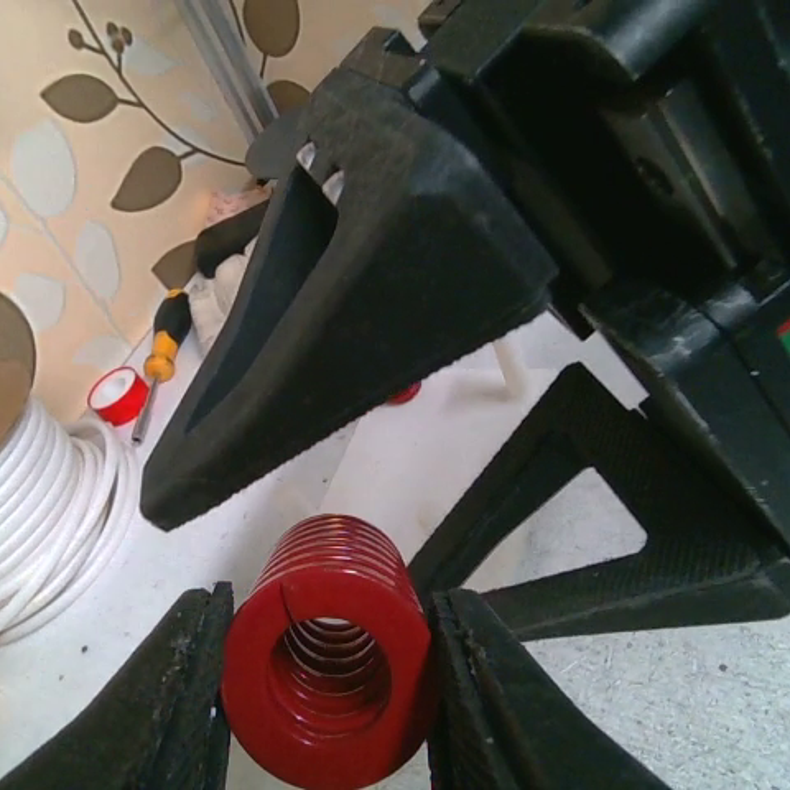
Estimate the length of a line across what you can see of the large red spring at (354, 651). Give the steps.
True size ≈ 2.8 cm
Opposite edges: (224, 651), (428, 651)
Size in the image = 428 - 224 = 204 px
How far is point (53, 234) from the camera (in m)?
0.59
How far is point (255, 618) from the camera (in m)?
0.09
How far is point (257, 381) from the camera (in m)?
0.10
